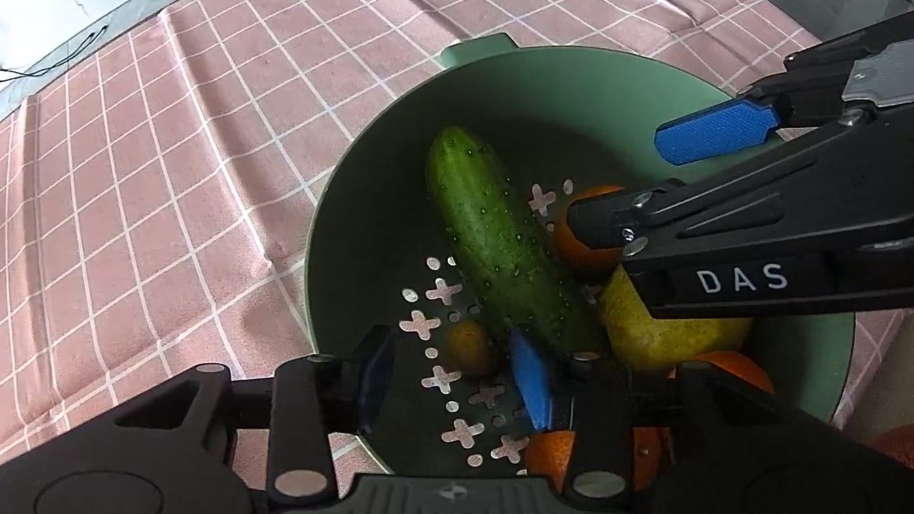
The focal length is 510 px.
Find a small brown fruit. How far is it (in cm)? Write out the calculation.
Pixel: (469, 347)
Endpoints: (456, 324), (485, 375)
Apparent span = sqrt((485 - 456)**2 + (375 - 324)**2) = 59 px
Real span ~ 2.5 cm
Depth = focal length * real span / apparent span = 510 * 2.5 / 59 = 21.6 cm
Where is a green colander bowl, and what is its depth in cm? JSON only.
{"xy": [380, 183], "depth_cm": 19.8}
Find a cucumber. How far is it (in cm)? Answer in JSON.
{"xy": [503, 238], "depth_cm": 18.7}
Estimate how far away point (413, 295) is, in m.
0.229
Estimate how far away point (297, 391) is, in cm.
8.7
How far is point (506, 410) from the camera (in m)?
0.206
